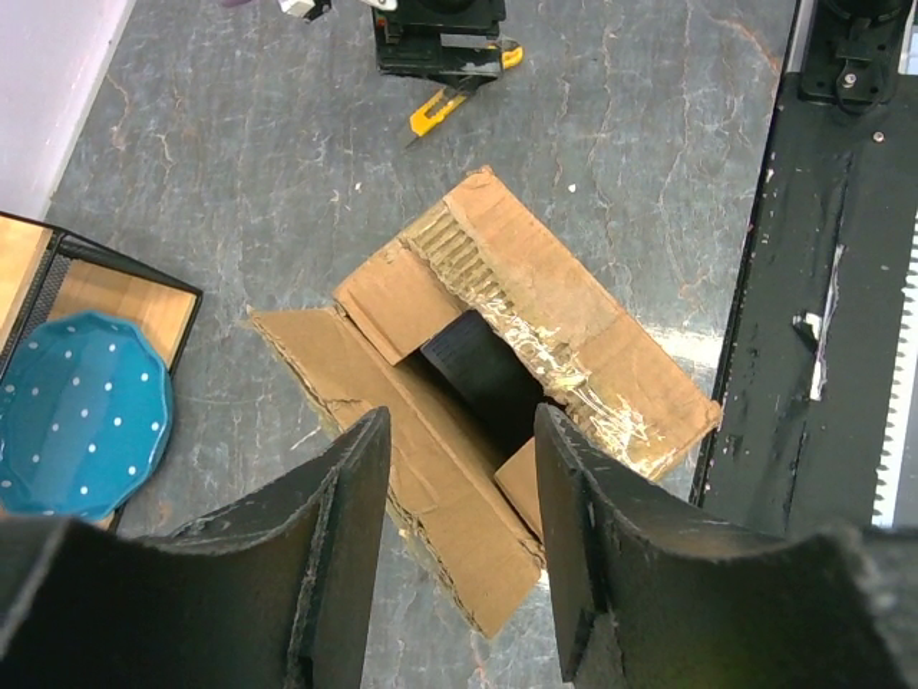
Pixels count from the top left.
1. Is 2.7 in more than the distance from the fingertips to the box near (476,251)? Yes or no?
No
